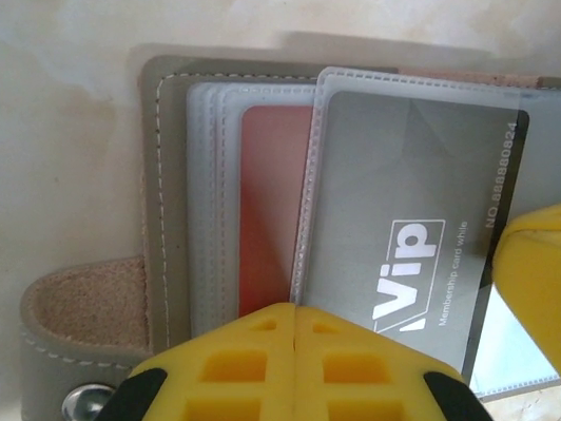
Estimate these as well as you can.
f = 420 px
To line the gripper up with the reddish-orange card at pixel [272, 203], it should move 0.5 cm to the left and 2.9 cm up.
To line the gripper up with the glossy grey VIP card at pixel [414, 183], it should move 2.8 cm to the right and 2.8 cm up.
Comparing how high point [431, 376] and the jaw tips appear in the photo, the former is lower.
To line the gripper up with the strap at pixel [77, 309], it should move 4.5 cm to the left and 0.9 cm up.
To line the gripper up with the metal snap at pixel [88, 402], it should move 4.4 cm to the left and 0.9 cm down.
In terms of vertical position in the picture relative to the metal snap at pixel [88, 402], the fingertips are further up.
